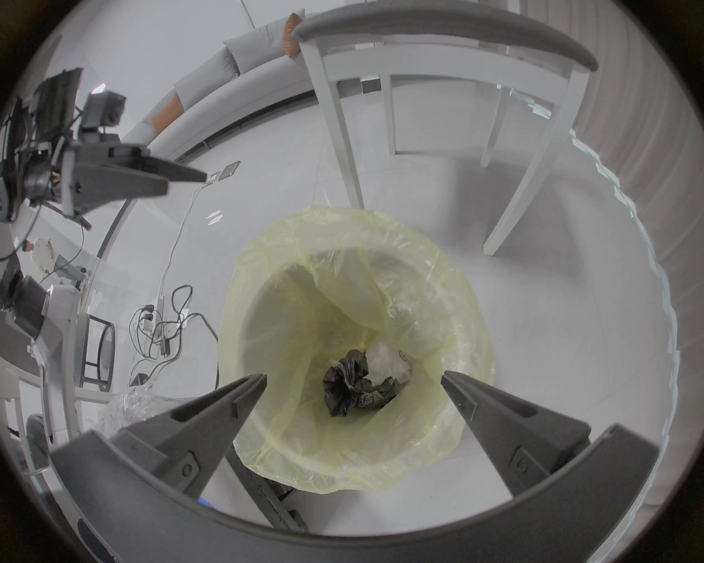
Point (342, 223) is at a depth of 20 centimeters.
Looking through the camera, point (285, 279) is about 21 centimeters away.
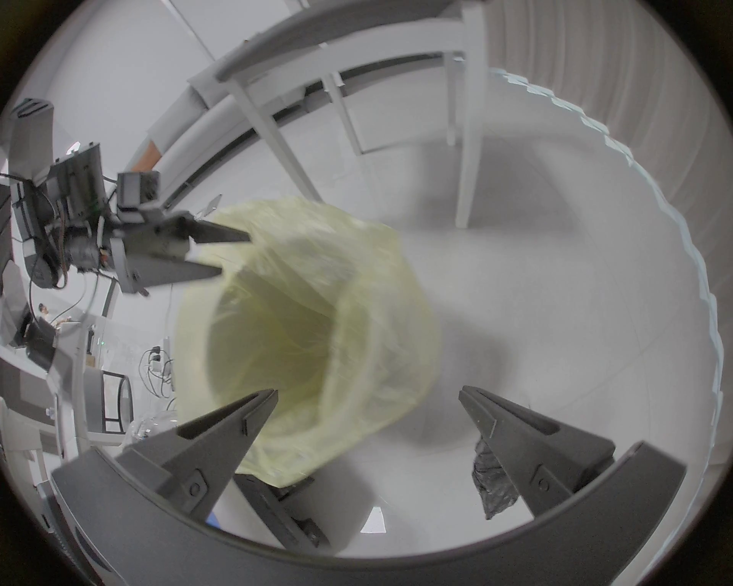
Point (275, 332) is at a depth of 28 centimeters.
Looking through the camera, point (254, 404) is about 6 centimeters away.
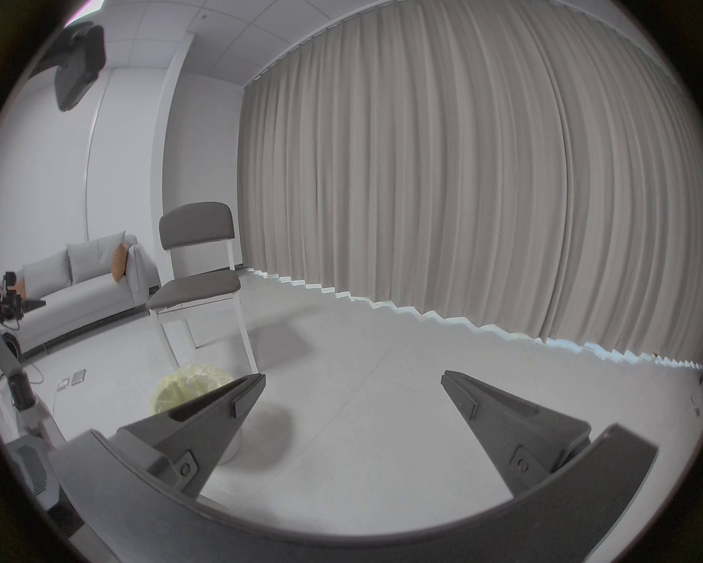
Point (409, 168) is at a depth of 111 centimeters.
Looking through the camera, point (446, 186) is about 104 centimeters away.
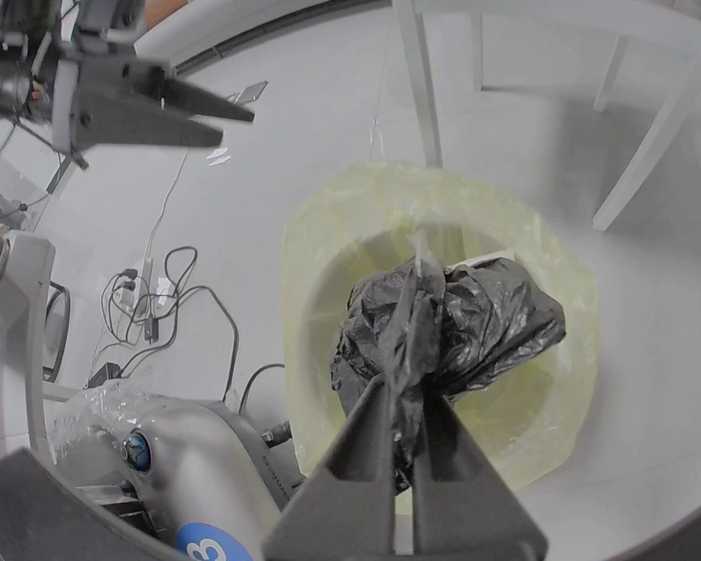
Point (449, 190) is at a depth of 22 centimeters.
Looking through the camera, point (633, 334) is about 30 centimeters away.
